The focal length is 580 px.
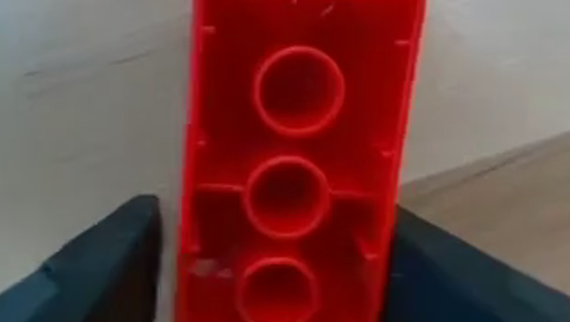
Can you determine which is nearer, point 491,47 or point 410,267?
point 410,267

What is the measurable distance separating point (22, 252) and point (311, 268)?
0.055 m

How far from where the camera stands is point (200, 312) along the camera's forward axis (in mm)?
94

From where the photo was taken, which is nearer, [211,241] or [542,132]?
[211,241]

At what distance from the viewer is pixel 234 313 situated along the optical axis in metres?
0.095

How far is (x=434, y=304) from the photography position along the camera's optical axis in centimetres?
8.3

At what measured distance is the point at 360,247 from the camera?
9.4cm

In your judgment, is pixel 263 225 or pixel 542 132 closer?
pixel 263 225

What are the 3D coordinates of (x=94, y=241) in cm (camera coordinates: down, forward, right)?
(1.1, 8.0, -2.7)

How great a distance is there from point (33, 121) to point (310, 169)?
0.050 meters

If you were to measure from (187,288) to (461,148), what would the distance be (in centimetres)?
5.8

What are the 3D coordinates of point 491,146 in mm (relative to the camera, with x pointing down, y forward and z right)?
(-3, 115, 39)

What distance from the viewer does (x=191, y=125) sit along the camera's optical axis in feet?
0.279

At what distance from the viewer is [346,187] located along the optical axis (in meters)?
0.091

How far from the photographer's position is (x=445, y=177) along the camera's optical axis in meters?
0.116

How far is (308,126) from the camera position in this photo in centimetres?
8.6

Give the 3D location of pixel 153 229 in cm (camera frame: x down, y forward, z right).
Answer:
(1.1, 9.1, -2.1)

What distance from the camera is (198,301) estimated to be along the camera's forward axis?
94 mm

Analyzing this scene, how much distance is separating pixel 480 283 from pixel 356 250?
22mm

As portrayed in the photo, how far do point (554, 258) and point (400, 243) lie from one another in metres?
0.050

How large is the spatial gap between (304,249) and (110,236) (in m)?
0.031
